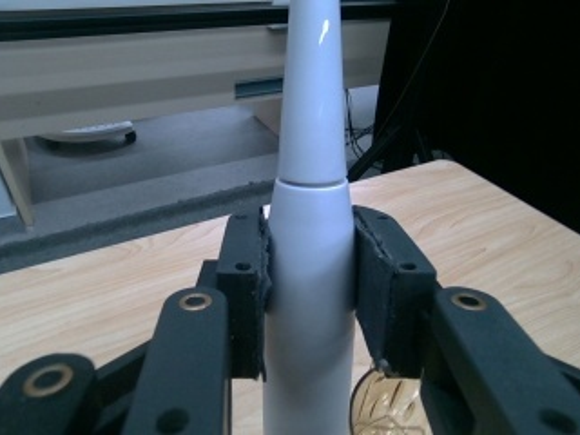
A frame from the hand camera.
Operator: Can you tell how far the surface at (96, 191) is from the camera?
Robot: 4.7ft
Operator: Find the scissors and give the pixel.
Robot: not in this picture
Operator: Point to a toothbrush, then give the depth in feet.
Robot: (309, 272), 0.3ft
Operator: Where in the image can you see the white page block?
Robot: white page block not visible
